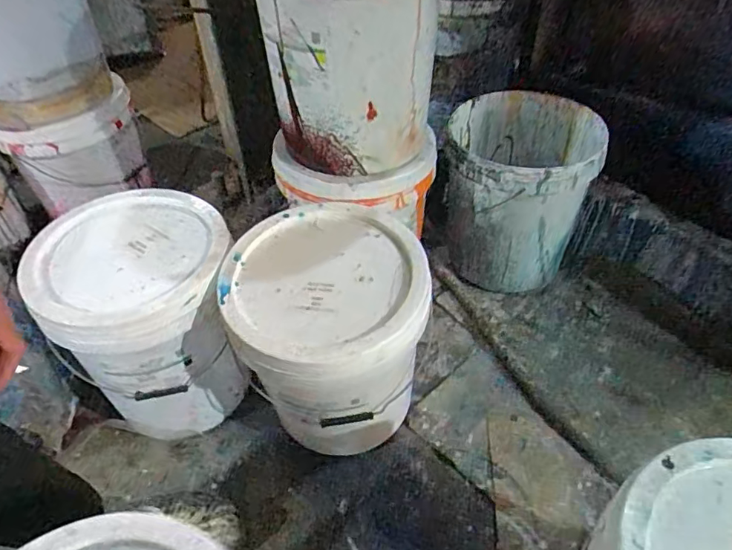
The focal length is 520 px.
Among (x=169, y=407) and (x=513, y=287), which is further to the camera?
(x=513, y=287)

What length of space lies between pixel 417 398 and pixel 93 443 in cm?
62.2

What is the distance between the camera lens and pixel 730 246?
3.552 feet

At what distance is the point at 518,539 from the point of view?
82.1 cm

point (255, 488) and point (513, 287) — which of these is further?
point (513, 287)

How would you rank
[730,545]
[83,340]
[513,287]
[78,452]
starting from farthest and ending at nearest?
[513,287] → [78,452] → [83,340] → [730,545]

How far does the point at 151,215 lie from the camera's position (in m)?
0.895

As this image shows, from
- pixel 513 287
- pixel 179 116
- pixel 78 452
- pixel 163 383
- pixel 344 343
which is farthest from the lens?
pixel 179 116

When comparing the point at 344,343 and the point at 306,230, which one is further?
the point at 306,230

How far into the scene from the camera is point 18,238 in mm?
1288

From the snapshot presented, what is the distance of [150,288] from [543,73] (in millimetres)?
1248

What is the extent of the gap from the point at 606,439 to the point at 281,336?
0.628 metres

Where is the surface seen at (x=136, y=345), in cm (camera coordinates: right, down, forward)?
(-33.8, 10.3, 76.1)

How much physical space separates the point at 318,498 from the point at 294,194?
0.543 meters

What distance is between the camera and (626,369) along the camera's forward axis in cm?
104.7

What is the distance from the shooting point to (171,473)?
37.12 inches

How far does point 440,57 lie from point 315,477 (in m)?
1.008

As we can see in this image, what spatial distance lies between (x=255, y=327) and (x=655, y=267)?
0.908 meters

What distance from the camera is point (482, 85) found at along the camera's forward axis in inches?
52.58

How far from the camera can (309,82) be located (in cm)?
80.0

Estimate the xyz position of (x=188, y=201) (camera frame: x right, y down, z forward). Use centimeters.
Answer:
(-31.4, -13.1, 91.7)

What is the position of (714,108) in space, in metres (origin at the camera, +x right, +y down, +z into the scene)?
(0.946, -0.453, 1.402)

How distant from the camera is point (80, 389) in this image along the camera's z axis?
101.2cm
